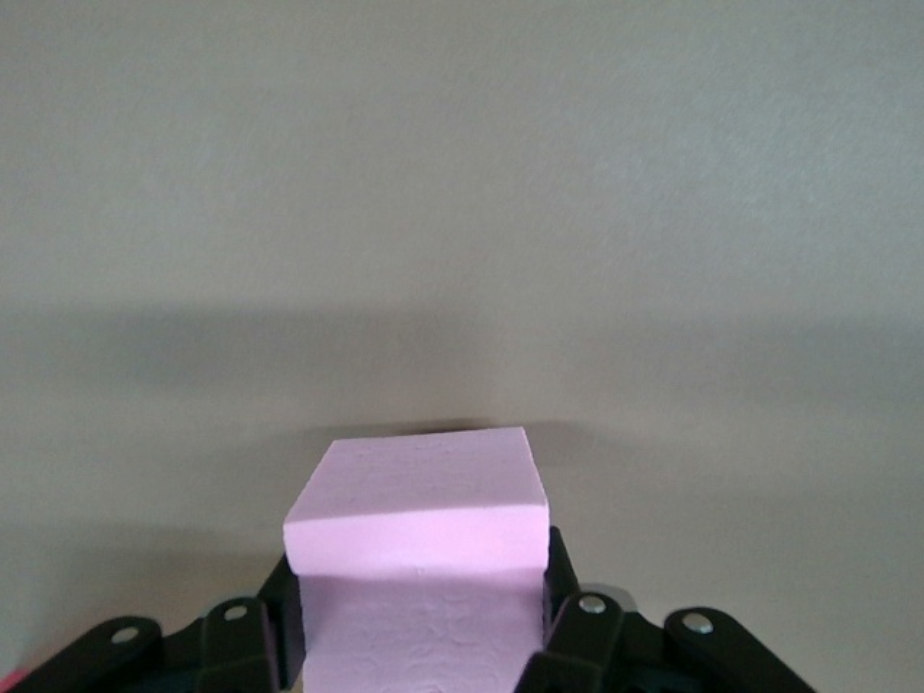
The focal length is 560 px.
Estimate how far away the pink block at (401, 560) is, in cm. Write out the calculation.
Real size ≈ 5.9 cm
Edges: (290, 560), (546, 560)
Size in the image = 546 − 290 = 256 px
Depth = focal length × real size ÷ size in the image = 560 × 5.9 ÷ 256 = 12.9 cm
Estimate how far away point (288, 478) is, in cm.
21.5
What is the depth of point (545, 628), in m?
0.127
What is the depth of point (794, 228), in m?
0.193
